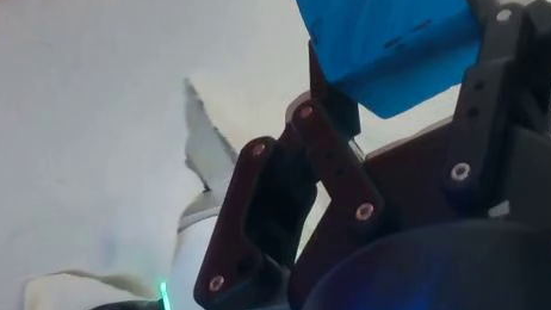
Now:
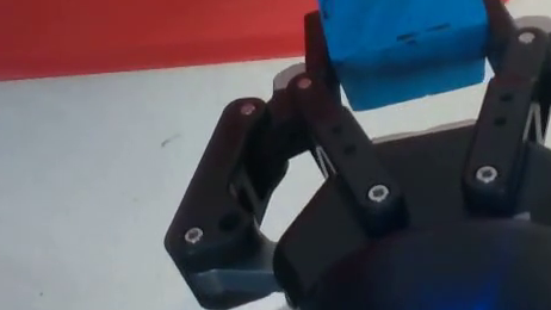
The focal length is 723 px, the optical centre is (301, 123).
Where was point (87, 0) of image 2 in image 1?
out of view
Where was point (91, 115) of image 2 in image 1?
out of view
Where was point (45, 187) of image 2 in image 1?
out of view
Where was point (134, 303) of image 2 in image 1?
[53, 237]
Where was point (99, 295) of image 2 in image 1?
[16, 238]
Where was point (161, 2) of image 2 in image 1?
out of view
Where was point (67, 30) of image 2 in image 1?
out of view
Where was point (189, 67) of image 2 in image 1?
out of view
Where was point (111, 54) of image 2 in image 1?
out of view
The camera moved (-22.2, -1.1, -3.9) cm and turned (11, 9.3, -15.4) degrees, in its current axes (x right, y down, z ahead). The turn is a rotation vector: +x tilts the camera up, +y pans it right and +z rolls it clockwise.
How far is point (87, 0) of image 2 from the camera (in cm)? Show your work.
In image 1: out of view, so can't triangulate
Estimated depth ≈ 41.1 cm
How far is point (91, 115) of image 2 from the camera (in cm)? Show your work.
In image 1: out of view, so can't triangulate
Estimated depth ≈ 47.5 cm
